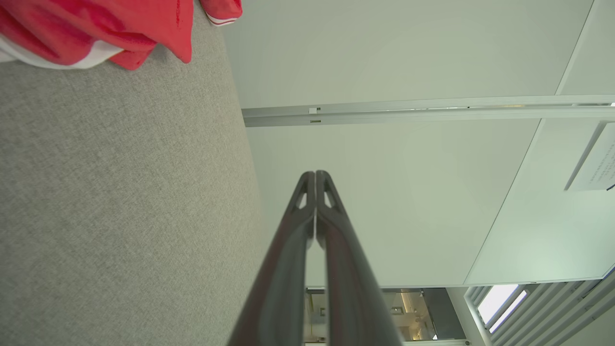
Question: How much distance separates the camera from point 85,207?
A: 65 mm
B: 139 mm
Answer: B: 139 mm

Question: Distance of point 458,59 from the lens?
A: 2872 mm
B: 6158 mm
C: 625 mm
D: 1339 mm
Answer: C: 625 mm

Question: Depth estimate for point 118,191, please.
A: 161 mm
B: 89 mm
Answer: A: 161 mm

Question: What's the distance from my viewpoint to the garment seen at 120,29?
A: 68 mm
B: 132 mm
Answer: B: 132 mm

